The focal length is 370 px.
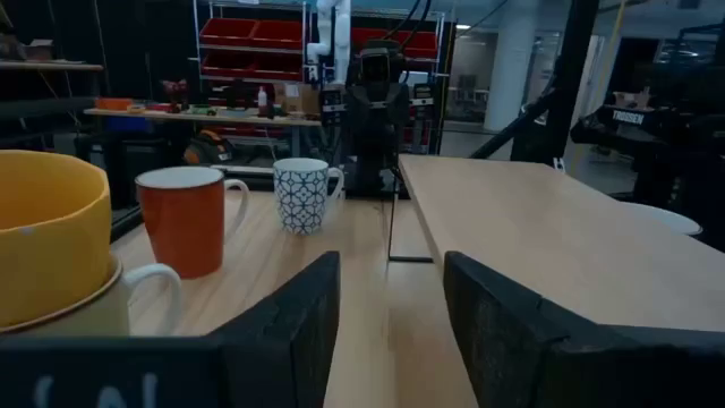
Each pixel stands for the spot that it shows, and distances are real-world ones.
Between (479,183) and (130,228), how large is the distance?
512 mm

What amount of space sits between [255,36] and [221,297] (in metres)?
3.730

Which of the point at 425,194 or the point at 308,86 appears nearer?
the point at 425,194

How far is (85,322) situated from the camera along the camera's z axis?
0.210 m

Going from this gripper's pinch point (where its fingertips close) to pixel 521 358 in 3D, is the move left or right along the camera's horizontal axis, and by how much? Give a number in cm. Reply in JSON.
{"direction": "right", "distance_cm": 1.8}

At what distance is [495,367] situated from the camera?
76mm

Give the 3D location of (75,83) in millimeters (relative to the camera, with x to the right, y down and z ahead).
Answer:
(-2696, -1158, 3375)

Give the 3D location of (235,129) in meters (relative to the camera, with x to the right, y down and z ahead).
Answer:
(-1.100, -0.659, 3.096)

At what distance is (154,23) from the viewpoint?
133.67 inches

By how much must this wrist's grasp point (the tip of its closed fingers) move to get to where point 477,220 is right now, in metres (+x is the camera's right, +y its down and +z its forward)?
(0.075, -0.009, 0.168)

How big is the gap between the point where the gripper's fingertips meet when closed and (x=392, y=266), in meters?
0.390

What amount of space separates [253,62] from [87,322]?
3804 mm

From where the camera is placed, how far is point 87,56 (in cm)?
336.6

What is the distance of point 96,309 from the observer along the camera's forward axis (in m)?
0.217

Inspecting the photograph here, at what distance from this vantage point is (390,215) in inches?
26.12

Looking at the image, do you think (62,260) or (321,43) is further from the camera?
(321,43)

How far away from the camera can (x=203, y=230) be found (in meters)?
0.429

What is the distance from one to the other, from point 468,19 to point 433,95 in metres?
4.509

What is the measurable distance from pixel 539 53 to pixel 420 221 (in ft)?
16.759

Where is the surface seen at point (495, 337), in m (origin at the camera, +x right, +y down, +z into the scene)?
(0.027, 0.027, 0.076)

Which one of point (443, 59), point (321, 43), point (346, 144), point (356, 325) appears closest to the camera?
point (356, 325)

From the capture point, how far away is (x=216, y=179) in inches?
16.91

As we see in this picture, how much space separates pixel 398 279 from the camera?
18.27 inches

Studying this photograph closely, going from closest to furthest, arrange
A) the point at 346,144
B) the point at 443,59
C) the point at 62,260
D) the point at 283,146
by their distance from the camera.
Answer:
the point at 62,260
the point at 346,144
the point at 283,146
the point at 443,59

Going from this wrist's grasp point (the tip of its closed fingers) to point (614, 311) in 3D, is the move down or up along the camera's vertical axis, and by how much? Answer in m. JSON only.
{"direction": "down", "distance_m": 0.030}

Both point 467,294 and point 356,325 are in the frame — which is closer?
point 467,294

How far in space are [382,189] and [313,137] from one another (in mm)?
2521
